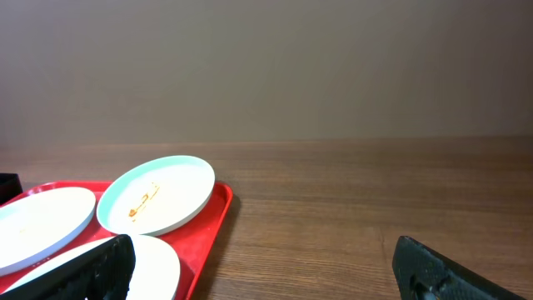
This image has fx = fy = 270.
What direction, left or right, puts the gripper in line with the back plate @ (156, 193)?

Hmm, left.

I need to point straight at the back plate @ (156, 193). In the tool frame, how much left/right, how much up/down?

Go 18.1cm to the left and 18.4cm down.

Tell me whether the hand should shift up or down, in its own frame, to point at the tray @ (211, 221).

Move down.

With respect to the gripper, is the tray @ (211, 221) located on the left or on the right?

Left.

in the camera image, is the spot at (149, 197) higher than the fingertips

Yes.

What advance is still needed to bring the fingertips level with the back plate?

30.6cm along the approach axis.

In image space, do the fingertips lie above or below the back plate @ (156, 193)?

The fingertips appear below the back plate @ (156, 193) in the image.

